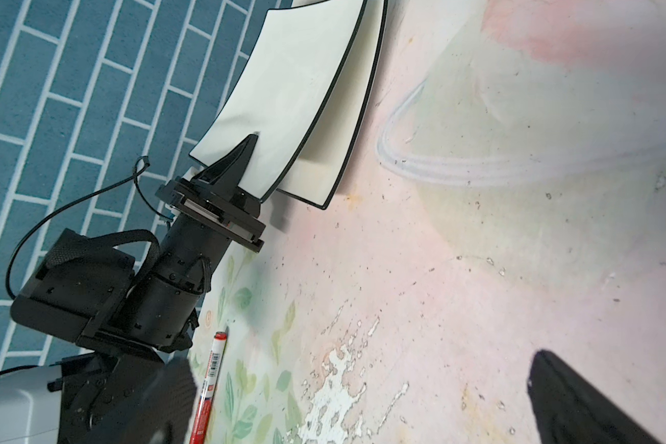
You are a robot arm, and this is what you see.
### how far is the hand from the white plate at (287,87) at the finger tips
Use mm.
I'd put it at 329 millimetres.

